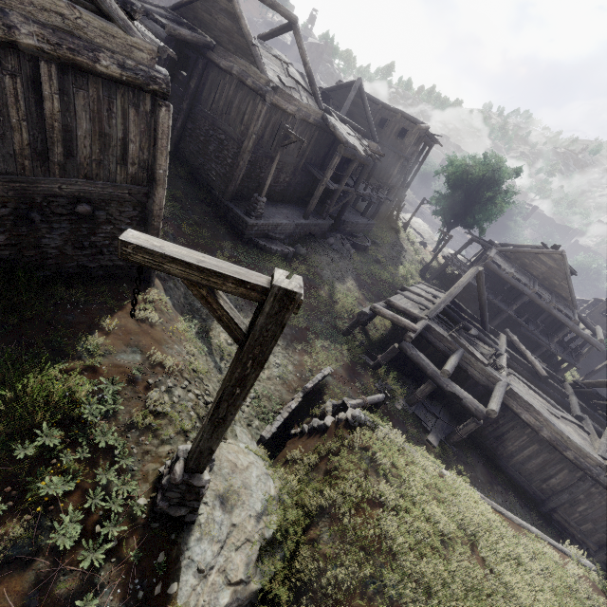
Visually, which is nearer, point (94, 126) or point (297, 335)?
point (94, 126)

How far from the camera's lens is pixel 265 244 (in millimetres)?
16766

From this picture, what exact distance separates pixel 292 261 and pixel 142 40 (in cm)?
1303

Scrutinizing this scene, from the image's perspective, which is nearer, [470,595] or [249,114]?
[470,595]

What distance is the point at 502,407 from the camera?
14.5 metres

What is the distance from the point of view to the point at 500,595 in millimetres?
5812

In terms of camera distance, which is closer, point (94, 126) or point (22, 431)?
point (22, 431)

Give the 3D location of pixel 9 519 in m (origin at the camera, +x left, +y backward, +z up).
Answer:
(4.02, -4.16, -2.96)

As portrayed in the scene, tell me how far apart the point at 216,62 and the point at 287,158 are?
227 inches

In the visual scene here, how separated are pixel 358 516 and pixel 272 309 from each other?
5.56m

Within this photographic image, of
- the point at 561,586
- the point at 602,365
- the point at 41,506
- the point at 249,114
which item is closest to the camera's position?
the point at 41,506

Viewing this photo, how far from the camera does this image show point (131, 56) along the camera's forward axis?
19.0 feet

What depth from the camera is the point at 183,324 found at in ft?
33.6

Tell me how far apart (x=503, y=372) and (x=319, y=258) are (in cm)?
1236

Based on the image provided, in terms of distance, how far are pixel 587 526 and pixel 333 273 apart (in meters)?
17.3

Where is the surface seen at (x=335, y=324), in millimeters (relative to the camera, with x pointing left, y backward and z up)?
(-1732, -16547, -1163)

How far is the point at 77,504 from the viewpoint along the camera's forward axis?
15.0 feet

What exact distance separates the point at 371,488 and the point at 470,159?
39570 mm

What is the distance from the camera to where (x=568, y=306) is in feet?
90.5

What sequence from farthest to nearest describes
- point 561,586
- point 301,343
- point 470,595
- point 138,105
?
point 301,343, point 561,586, point 138,105, point 470,595

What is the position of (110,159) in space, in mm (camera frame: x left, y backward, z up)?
(4216, -6629, 3138)

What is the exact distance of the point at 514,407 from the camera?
555 inches

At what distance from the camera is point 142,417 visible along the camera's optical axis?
597cm
